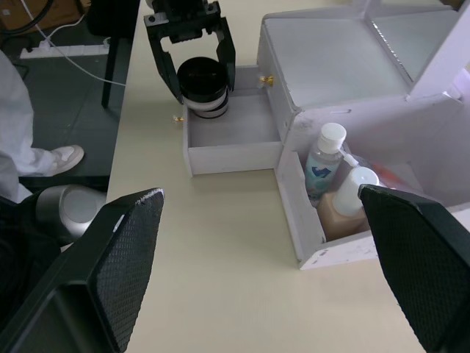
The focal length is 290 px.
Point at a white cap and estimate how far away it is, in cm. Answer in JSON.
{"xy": [332, 137], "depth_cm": 25.8}
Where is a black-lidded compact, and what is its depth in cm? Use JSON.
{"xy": [201, 75], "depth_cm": 33.4}
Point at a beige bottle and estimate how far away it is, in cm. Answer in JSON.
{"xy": [340, 209], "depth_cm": 25.7}
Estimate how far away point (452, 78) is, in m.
0.256
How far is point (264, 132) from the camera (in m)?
0.382
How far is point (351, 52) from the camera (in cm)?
31.8
